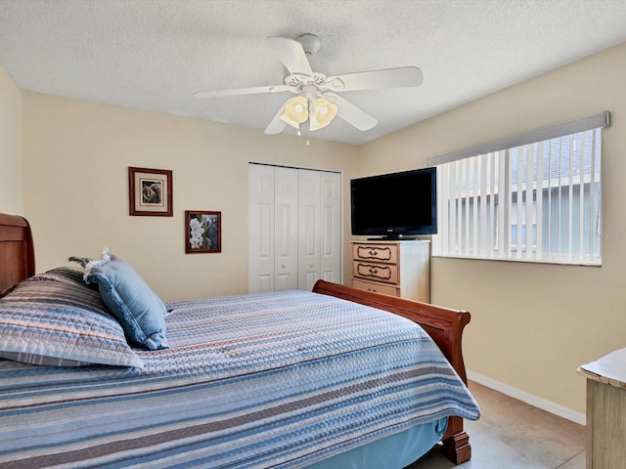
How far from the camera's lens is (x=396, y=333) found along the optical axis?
1.67m

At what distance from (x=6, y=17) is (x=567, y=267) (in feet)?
12.3

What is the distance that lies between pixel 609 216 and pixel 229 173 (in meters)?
3.20

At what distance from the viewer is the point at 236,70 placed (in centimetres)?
233

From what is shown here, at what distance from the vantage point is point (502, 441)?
2.01 m

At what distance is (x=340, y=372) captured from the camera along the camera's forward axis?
1.45 m

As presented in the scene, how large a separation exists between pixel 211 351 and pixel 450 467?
1483 millimetres

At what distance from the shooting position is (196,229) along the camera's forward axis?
3314mm

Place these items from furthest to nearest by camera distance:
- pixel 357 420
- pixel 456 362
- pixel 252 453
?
pixel 456 362 > pixel 357 420 > pixel 252 453

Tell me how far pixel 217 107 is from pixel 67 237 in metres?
1.75

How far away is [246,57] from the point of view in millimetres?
2146

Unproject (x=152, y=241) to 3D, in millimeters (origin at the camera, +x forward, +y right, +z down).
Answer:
(3119, -1553, 71)

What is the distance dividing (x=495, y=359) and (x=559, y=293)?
0.80 meters

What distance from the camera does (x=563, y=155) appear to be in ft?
7.60

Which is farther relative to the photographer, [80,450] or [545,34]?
[545,34]

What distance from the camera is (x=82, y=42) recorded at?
198 cm

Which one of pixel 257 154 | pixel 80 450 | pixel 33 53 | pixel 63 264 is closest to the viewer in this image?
pixel 80 450

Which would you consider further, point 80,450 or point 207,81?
point 207,81

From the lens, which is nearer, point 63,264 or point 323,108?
point 323,108

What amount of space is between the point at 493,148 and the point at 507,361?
1.78 m

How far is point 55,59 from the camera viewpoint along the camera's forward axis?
2164 millimetres

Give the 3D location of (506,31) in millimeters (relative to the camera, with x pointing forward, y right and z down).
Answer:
(1871, 1119, -1175)

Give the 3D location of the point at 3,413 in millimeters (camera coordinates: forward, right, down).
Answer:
(902, -864, 501)
